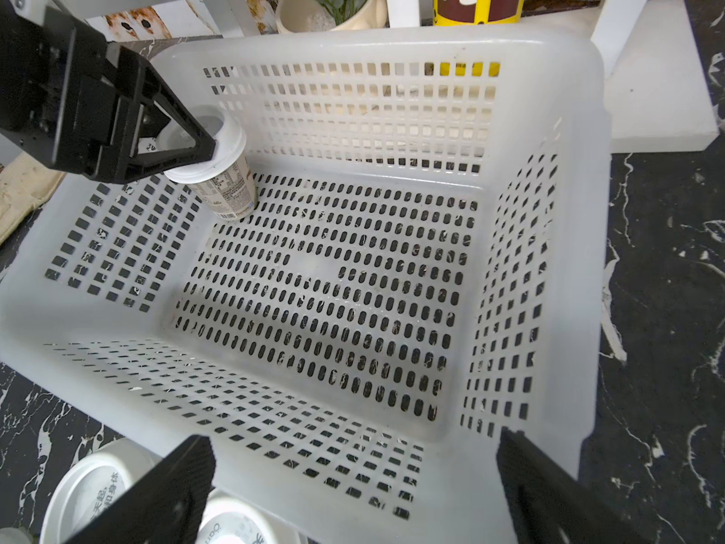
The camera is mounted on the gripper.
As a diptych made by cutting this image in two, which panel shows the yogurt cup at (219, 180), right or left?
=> Left
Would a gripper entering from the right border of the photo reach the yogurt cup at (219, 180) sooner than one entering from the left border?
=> No
